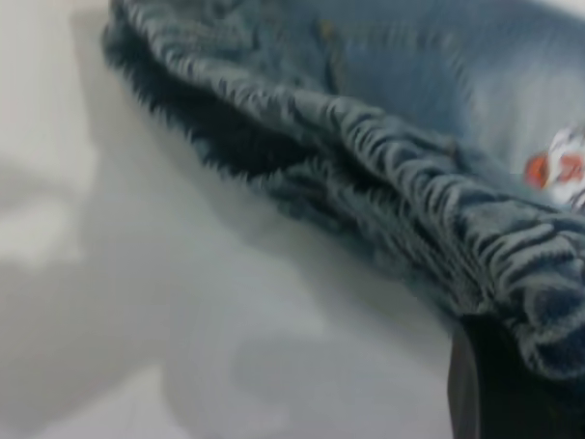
Less than 200mm between the lens and the spot at column 199, row 343? Answer: No
How far is the spot at column 106, row 159 from where the picture was taken, in mm? Digits only. Answer: 284
Not the pixel distance, the real one: how far is the spot at column 106, row 159 from the spot at column 459, row 345, in mm? Digits only. Answer: 211
What's the range from the camera to the spot at column 104, row 116, in mm? Digits only. Answer: 284
Taking the spot at column 459, row 345 as the closer one, how much farther is the spot at column 237, row 397, in mm? Digits only. Answer: 195
